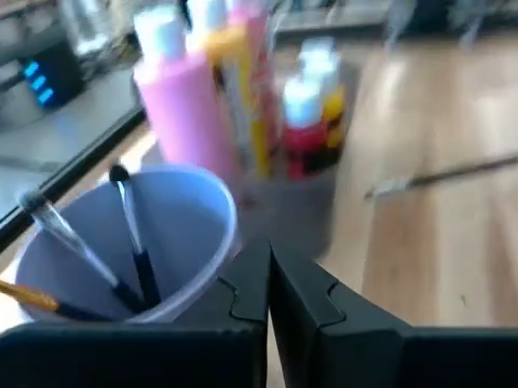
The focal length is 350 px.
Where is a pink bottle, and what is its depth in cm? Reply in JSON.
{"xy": [174, 80], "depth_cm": 20.8}
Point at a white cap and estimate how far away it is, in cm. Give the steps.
Pixel: (160, 27)
Endpoints: (138, 38), (183, 28)
Span in the image = √((183 - 138)² + (38 - 28)²) = 46 px
True span ≈ 2.8 cm
Distance from the camera = focal length × true span / span in the image = 350 × 2.8 / 46 = 21.3 cm
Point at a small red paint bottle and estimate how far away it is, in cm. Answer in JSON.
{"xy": [305, 130], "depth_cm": 24.4}
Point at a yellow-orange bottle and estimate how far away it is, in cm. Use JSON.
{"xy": [217, 38], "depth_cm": 24.6}
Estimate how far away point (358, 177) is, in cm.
31.4
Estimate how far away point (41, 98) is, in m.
3.189
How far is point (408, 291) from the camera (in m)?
0.220
